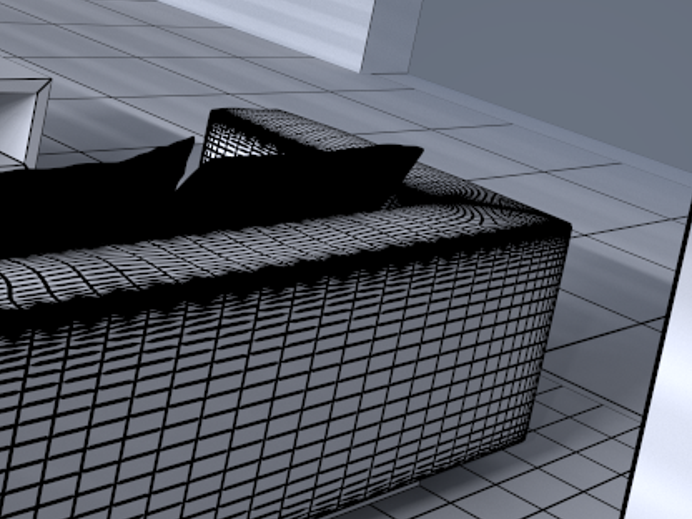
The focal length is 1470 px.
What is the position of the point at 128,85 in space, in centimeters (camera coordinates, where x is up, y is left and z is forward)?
(70, 86, 598)

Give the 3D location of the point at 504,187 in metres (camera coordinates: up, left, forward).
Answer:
(0.26, -0.59, 5.52)

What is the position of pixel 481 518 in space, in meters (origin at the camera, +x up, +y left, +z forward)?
(-0.49, -0.27, 2.96)

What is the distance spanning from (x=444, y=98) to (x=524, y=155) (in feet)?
3.21

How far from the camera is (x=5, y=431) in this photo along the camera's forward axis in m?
2.09

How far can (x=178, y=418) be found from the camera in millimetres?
2331

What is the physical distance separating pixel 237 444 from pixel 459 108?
4.51 meters

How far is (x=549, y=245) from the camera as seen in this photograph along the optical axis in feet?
9.71

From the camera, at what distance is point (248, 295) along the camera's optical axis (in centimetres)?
235

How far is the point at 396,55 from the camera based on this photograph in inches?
289

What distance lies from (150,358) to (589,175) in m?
3.97

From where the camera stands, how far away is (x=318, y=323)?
8.20ft

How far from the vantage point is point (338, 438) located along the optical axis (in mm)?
2651

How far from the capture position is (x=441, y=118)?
6.51 meters

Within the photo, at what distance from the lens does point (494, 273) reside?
9.33 feet

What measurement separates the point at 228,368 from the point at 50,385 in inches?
13.2
